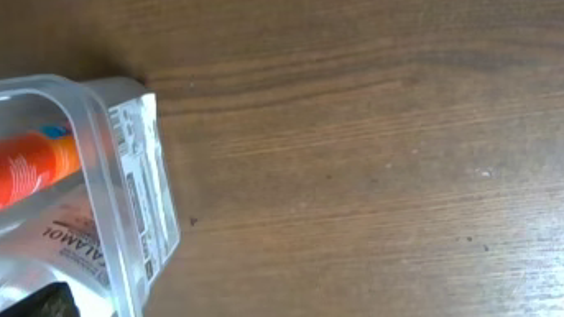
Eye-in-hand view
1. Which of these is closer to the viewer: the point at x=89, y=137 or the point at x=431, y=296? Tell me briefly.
Closer: the point at x=89, y=137
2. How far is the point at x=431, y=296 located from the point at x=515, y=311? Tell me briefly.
About 0.051 m.
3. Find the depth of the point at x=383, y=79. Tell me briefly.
The camera is 0.298 m from the point at x=383, y=79.
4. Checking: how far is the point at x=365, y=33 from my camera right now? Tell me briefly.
I'd estimate 0.293 m.
